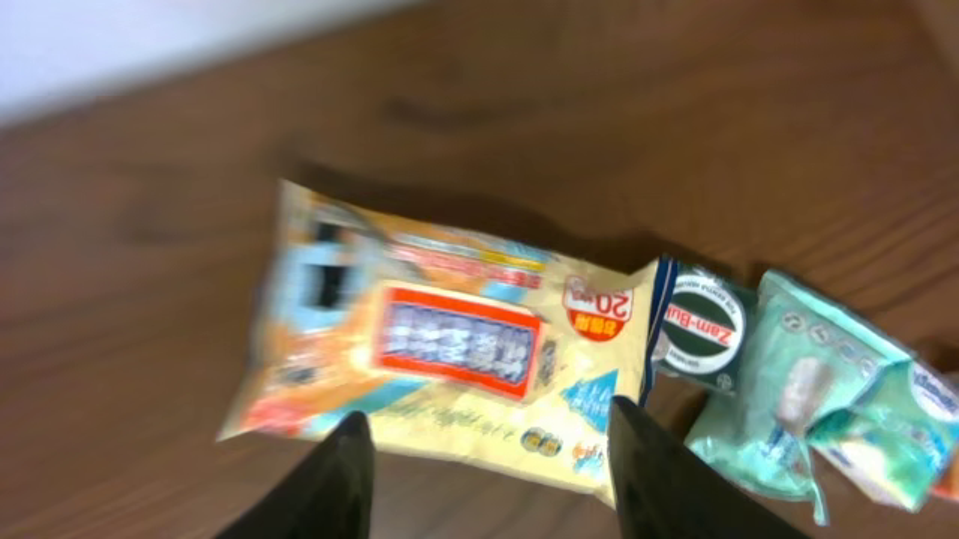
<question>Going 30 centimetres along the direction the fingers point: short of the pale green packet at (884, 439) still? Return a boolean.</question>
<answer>False</answer>
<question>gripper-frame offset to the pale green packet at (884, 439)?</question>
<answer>22.6 centimetres to the right, 12.6 centimetres down and 13.3 centimetres forward.</answer>
